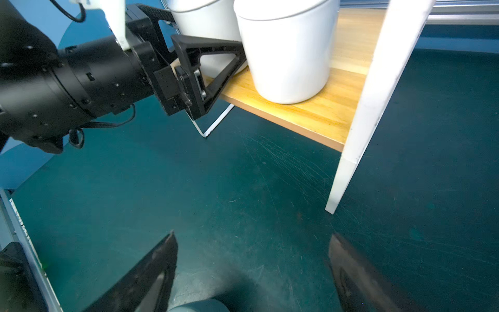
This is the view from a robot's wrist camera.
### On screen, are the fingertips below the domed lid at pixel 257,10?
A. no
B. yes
B

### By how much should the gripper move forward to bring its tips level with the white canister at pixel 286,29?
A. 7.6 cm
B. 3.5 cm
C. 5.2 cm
A

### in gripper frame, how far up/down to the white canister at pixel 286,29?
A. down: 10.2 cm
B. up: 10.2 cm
B

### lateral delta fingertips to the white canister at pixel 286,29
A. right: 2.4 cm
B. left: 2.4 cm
A

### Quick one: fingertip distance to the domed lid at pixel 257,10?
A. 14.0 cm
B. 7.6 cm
A

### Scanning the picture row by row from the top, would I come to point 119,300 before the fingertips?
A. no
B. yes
A

